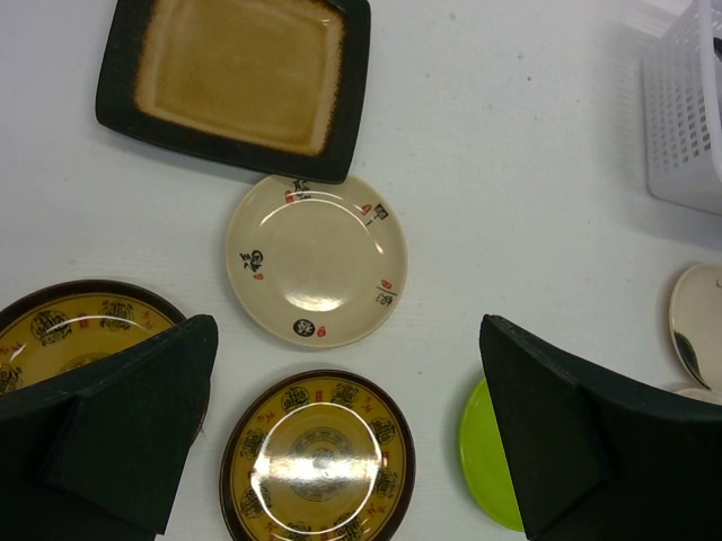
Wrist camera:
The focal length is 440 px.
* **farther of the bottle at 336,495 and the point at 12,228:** No bottle in view
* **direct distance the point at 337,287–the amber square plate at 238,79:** 19.3 cm
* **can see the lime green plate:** Yes
